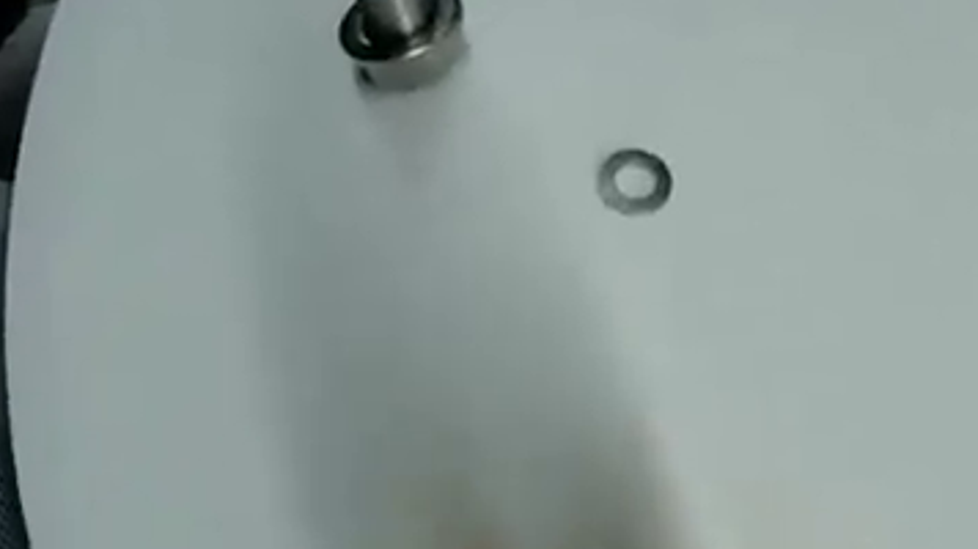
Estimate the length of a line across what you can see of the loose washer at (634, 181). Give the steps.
True size: about 2.0 cm
Edge pixels: (597, 181), (671, 181)
Apparent size = 671 - 597 = 74 px
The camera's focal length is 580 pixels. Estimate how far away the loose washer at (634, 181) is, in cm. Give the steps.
Depth = focal length * true size / apparent size = 580 * 2.0 / 74 = 15.7 cm
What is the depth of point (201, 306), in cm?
14.2
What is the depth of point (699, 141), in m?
0.150
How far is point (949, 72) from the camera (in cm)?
15.9
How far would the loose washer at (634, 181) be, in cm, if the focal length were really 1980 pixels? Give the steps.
Depth = focal length * true size / apparent size = 1980 * 2.0 / 74 = 53.5 cm
